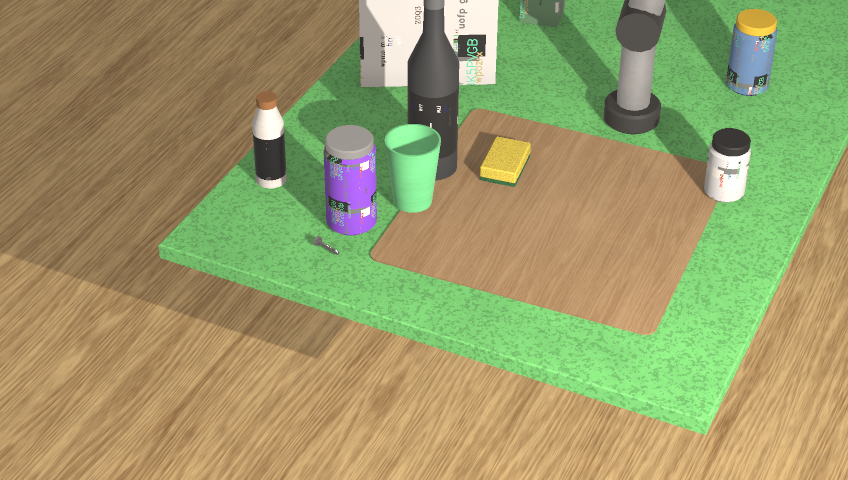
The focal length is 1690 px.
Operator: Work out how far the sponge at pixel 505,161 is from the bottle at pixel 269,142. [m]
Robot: 0.36 meters
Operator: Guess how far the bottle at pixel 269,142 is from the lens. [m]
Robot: 2.49 meters
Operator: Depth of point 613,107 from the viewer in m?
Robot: 2.66 meters
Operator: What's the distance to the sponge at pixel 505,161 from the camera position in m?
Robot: 2.56 meters
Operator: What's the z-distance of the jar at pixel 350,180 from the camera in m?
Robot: 2.39 meters
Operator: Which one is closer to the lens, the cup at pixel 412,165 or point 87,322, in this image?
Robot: The cup at pixel 412,165
